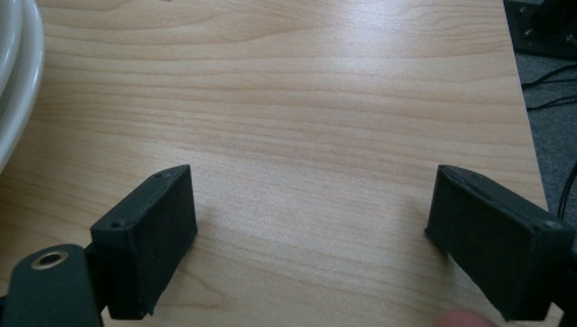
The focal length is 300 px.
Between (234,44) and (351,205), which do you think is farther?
(234,44)

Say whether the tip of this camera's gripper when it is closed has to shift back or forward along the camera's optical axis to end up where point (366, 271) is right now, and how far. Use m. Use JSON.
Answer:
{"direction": "back", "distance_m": 0.017}

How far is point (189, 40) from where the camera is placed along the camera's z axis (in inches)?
5.81

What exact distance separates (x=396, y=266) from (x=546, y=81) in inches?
60.38

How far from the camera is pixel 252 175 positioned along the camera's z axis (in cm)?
11.2

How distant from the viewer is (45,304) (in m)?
0.048

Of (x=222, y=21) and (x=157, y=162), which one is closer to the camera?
(x=157, y=162)

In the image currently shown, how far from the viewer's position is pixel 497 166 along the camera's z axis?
11.3cm

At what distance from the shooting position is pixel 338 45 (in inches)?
5.72

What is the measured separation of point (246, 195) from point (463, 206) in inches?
2.68

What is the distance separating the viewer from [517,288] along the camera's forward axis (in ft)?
0.198

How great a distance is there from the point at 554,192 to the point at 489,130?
1169 mm

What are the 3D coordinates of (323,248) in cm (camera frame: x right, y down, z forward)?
(1.2, 2.8, 9.9)

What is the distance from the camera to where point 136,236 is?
0.061 meters

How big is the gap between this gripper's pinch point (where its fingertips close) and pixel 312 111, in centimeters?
3.2

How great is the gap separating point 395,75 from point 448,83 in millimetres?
24

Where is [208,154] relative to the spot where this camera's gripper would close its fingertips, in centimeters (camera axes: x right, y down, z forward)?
(-4.0, -1.0, 0.4)

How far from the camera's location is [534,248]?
57 millimetres

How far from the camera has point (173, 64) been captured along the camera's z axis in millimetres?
140

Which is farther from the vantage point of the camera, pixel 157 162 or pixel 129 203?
pixel 157 162

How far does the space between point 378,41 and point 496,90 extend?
57mm

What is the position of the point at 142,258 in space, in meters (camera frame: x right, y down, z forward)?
(-0.031, 0.020, 0.062)

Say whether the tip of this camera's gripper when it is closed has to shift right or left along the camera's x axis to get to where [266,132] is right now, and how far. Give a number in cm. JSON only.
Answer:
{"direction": "left", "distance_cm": 1.8}

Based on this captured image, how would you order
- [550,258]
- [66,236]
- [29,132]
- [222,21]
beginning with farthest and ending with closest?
[222,21]
[29,132]
[66,236]
[550,258]

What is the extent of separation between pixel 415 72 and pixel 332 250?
0.092 meters

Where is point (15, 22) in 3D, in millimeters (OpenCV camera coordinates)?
(-88, -45, 95)

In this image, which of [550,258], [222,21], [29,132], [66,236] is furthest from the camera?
[222,21]
